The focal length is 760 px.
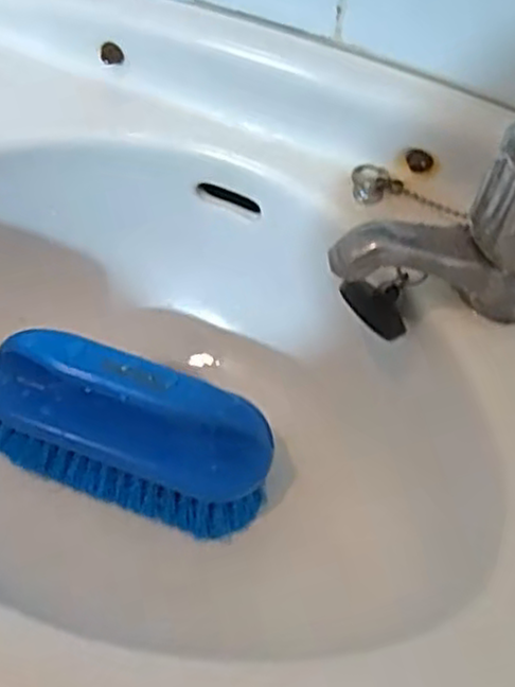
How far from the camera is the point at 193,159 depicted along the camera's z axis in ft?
1.26

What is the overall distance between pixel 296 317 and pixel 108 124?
0.480ft

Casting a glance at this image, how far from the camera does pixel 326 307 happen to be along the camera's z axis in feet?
1.34

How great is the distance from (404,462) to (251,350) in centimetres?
10.6

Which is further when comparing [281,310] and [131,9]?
[281,310]

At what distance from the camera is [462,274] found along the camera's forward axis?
30.8 centimetres

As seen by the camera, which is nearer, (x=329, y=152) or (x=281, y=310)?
(x=329, y=152)

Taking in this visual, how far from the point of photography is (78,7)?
15.20 inches

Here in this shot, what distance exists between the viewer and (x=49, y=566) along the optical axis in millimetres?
377

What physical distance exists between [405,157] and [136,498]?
0.21 metres

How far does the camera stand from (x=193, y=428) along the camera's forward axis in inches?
14.39

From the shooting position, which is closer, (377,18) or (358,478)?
(377,18)

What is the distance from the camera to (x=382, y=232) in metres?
0.30

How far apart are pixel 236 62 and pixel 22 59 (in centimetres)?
12.6

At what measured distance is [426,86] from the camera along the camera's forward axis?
34.8cm

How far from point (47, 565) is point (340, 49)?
28.4cm

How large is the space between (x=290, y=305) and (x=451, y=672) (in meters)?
0.20

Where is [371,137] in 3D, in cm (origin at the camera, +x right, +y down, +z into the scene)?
(5.6, -10.3, 36.3)

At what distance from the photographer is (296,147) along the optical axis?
37.6 centimetres

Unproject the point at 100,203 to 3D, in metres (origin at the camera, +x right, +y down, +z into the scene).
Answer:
(-0.088, -0.080, 0.409)

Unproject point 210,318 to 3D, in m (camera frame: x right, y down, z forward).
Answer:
(-0.028, -0.018, 0.439)
